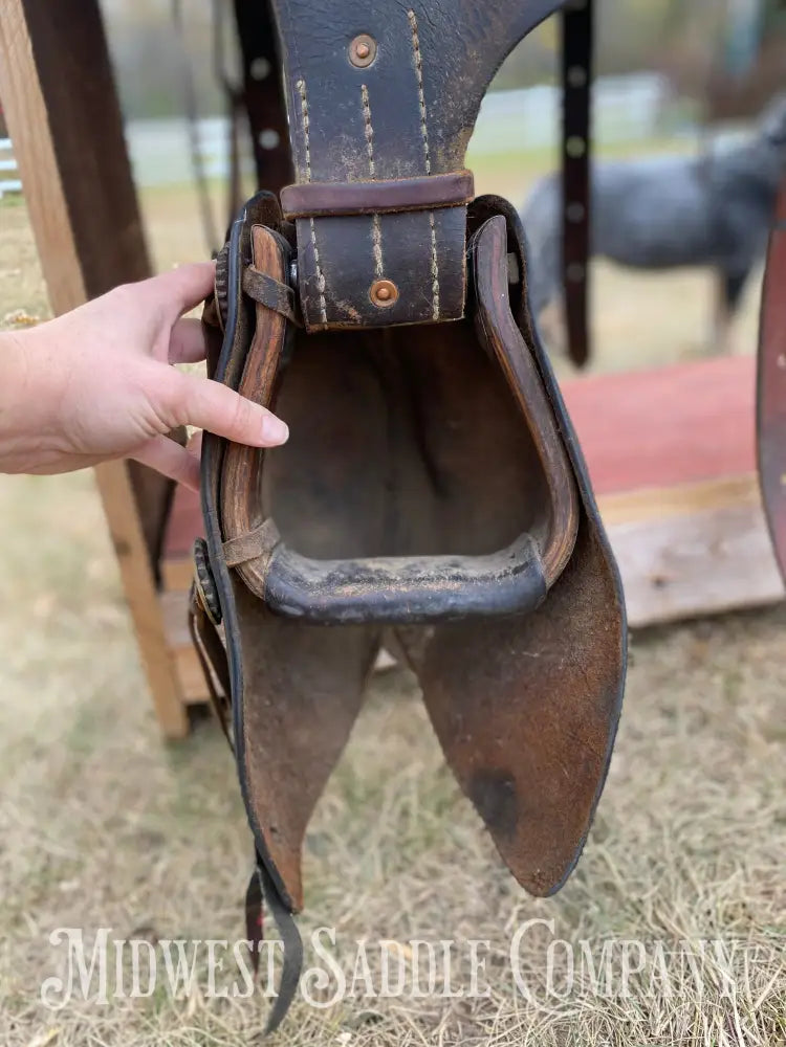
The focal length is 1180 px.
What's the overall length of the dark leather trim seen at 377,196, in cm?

Probably 8.3 cm.

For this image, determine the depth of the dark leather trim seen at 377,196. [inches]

Somewhere near 19.9 in.

